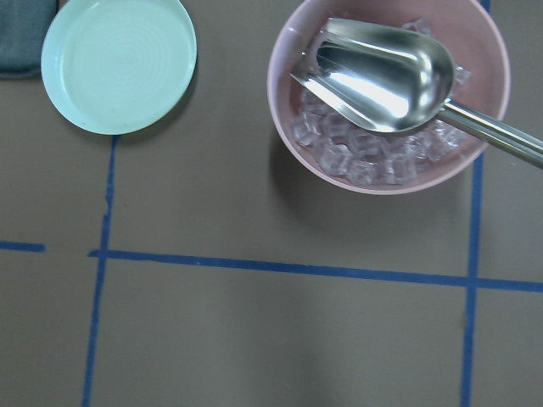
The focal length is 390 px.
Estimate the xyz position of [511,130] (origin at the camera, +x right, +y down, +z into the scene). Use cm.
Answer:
(16.4, -5.0, 26.9)

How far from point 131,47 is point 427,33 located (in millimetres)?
326

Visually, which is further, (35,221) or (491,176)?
(35,221)

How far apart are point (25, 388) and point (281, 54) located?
461 millimetres

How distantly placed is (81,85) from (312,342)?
39.7 centimetres

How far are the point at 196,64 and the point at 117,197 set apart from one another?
0.179 m

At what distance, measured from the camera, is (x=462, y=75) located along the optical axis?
363 millimetres

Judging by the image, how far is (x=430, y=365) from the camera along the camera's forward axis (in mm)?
399

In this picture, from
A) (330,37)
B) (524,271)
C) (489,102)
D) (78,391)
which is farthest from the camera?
(78,391)

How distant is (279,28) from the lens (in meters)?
0.445

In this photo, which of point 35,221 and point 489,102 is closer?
point 489,102

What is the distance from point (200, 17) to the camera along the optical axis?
458 millimetres

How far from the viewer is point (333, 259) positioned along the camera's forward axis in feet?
1.373

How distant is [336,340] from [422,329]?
8.9cm

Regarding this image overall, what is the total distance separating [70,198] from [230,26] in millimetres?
273

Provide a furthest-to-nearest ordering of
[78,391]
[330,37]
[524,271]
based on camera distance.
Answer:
[78,391]
[524,271]
[330,37]

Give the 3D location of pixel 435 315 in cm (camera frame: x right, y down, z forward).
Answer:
(16.7, 11.6, 40.2)

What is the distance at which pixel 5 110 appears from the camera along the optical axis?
0.478 m

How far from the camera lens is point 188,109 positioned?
45.0 centimetres

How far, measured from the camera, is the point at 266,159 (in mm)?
435

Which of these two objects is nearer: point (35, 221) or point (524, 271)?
point (524, 271)

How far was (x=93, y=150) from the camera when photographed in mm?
460

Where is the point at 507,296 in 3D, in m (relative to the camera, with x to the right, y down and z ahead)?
(0.238, 0.095, 0.396)
